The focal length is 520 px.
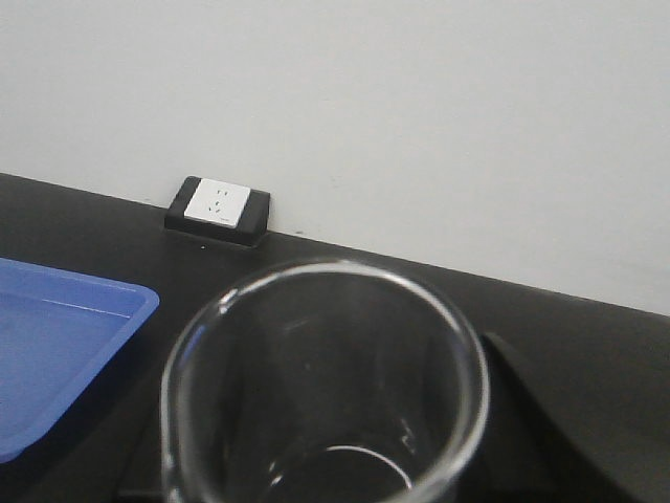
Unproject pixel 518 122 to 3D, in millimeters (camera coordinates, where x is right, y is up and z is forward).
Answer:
(286, 176, 805)

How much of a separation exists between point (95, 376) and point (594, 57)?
767mm

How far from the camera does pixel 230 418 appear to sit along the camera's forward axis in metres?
0.103

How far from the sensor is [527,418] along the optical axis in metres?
0.088

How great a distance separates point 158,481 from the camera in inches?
3.10

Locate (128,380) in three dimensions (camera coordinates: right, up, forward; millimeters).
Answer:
(-191, -135, 482)

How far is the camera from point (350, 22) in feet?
2.616

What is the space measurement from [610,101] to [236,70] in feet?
1.905

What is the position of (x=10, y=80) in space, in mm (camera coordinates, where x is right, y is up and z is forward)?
(-562, 271, 905)

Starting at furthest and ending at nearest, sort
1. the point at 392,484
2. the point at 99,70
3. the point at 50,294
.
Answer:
1. the point at 99,70
2. the point at 50,294
3. the point at 392,484

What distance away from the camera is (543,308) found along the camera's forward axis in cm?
79.7

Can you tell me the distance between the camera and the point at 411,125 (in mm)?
830

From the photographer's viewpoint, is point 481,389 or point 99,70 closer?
point 481,389

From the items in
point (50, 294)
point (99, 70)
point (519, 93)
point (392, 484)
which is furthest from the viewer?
point (99, 70)

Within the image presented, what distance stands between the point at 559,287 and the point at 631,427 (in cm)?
35.5

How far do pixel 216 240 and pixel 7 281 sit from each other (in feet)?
1.014

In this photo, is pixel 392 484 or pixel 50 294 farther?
pixel 50 294

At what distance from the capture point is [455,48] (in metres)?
0.787

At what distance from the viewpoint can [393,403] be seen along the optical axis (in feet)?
0.366

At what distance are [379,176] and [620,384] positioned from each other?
45.3cm

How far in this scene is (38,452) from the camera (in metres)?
0.388

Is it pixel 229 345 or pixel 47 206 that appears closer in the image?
pixel 229 345

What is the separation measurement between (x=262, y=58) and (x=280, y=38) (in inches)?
1.67
